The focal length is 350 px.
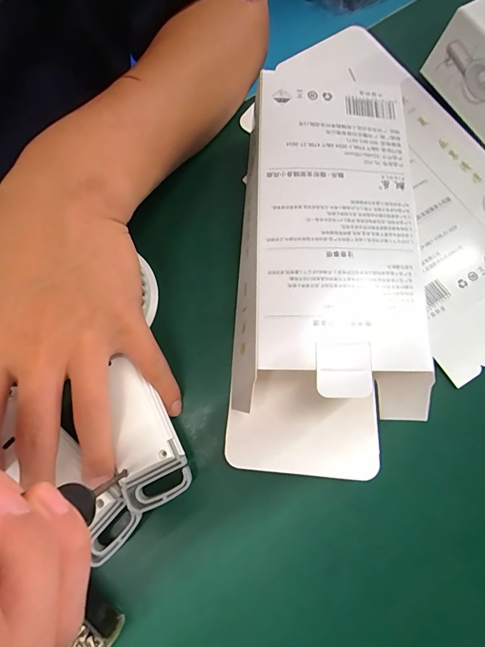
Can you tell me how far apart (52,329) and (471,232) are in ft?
0.924

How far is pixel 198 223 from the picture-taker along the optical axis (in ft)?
0.864

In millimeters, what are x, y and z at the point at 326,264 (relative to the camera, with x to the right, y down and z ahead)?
(48, -34, 199)

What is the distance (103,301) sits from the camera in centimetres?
18.4

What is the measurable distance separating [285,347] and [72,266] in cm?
11.9

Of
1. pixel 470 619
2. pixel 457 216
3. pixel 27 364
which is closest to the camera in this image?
pixel 27 364

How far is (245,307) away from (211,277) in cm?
4.4

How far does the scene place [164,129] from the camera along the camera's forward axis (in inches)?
8.64

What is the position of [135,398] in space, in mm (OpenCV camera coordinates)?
(-63, 44, 205)

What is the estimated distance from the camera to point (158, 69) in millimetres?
217

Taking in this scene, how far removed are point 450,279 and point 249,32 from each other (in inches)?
9.58

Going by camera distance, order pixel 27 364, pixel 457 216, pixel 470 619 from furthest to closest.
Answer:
pixel 457 216, pixel 470 619, pixel 27 364

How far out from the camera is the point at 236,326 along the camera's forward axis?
23.4cm

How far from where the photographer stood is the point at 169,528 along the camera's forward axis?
0.751 feet

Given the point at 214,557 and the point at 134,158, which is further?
the point at 214,557

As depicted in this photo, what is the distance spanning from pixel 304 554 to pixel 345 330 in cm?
14.2

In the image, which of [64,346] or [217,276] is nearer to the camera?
[64,346]

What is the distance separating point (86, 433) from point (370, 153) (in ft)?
0.754

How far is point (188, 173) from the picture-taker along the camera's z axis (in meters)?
0.272

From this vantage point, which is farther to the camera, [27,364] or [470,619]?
[470,619]

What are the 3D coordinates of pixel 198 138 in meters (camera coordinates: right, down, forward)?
(-0.032, -0.134, 0.252)

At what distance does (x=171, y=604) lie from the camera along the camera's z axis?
215mm

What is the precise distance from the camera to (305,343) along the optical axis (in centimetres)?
19.2
